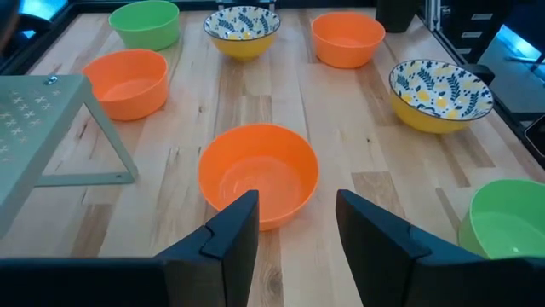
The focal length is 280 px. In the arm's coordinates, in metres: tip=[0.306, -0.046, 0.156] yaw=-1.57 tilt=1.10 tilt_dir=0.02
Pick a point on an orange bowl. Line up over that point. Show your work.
Orange bowl: at (125, 73)
Where the gripper would land: below the image
Offset right in the image ≈ -0.245 m
Offset up in the image ≈ 0.316 m
Image right, in the arm's axes = (cos(yaw), sin(yaw)) = (cos(-1.57), sin(-1.57)) = (0.001, -1.000)
Image up, in the arm's axes = (-sin(yaw), cos(yaw)) = (1.000, 0.001)
Move = offset right × image right + offset up × image up = -0.245 × (0.001, -1.000) + 0.316 × (1.000, 0.001) = (0.316, 0.245) m
New position = tip + move = (0.306, -0.046) + (0.316, 0.245) = (0.622, 0.199) m
Length of the move = √(0.316² + 0.245²) = 0.400 m
Already lined up (within 0.02 m)? 0.400 ≥ 0.02, so no
